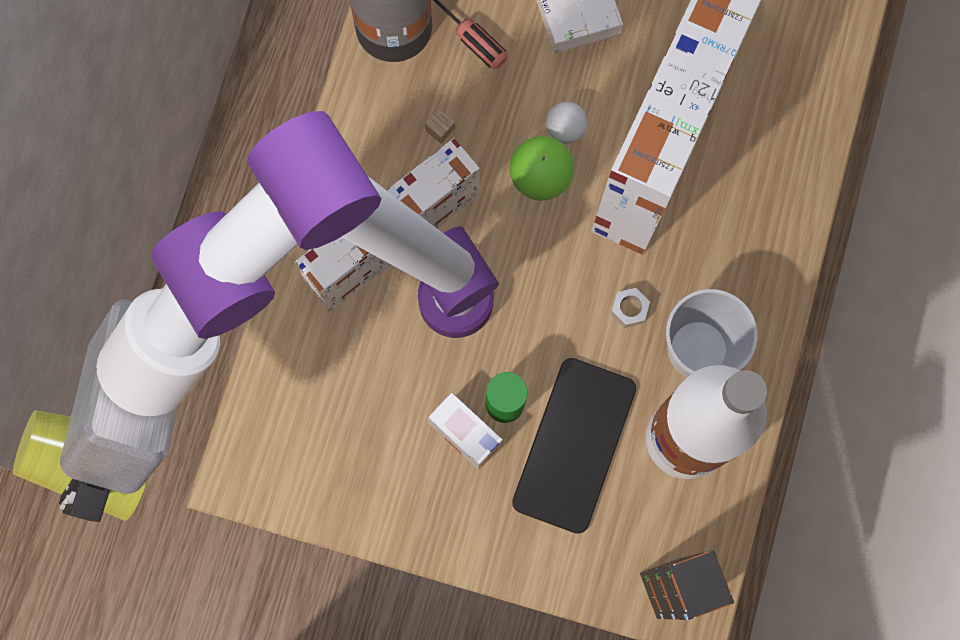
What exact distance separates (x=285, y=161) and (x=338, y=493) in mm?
599

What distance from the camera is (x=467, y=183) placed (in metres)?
1.341

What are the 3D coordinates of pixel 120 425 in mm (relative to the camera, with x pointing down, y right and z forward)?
(70, -239, 977)

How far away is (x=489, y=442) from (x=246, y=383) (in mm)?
239

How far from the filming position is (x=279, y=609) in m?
2.182

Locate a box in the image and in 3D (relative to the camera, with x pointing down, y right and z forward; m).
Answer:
[465, 430], at (0.100, -0.013, 1.323)

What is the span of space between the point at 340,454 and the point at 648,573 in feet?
0.998

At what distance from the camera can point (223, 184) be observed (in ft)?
7.576

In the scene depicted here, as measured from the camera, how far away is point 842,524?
180.4 cm

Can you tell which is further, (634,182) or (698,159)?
(698,159)

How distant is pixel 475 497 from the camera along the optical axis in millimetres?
1357

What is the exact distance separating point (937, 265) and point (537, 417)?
598mm

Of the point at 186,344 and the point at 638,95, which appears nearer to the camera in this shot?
the point at 186,344

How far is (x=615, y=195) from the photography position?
126.9cm

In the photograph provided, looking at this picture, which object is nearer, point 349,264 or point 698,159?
point 349,264

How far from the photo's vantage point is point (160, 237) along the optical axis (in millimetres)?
2242

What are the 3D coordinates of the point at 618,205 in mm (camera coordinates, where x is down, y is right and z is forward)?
(-101, 122, 1291)

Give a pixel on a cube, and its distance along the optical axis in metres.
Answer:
(440, 126), 1.405 metres

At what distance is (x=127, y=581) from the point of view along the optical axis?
2188 millimetres
